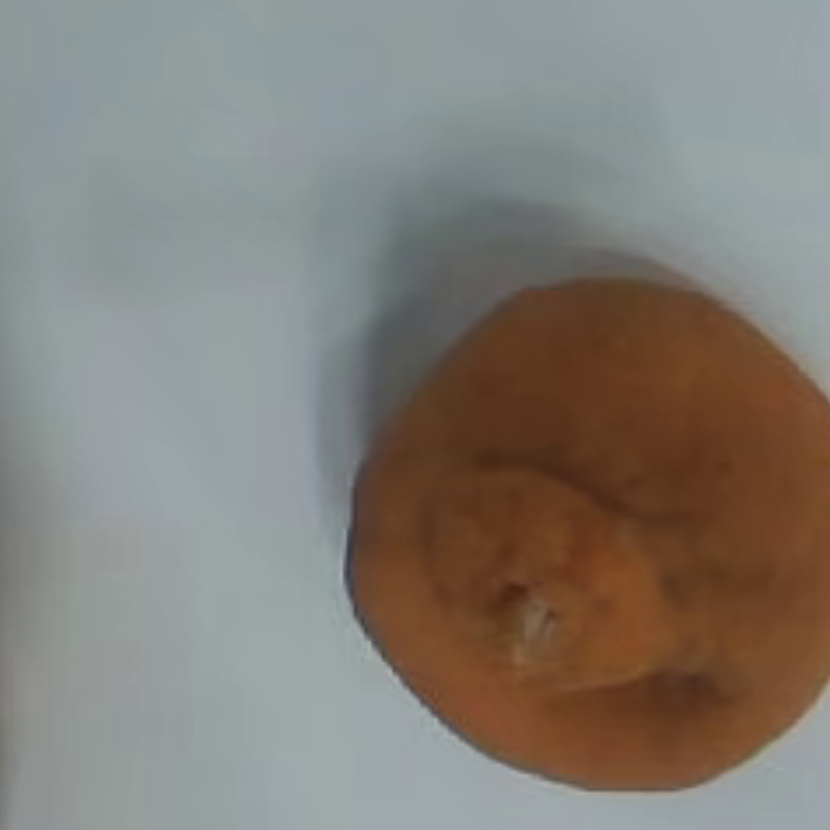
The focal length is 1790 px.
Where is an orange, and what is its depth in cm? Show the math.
Pixel: (611, 530)
Edge pixels: (438, 361), (797, 720)
Apparent span = √((797 − 438)² + (720 − 361)²) = 508 px
True span ≈ 8.0 cm
Distance from the camera = focal length × true span ÷ apparent span = 1790 × 8.0 ÷ 508 = 28.2 cm
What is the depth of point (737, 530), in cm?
26.7
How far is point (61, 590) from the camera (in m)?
0.33
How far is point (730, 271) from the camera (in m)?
0.30
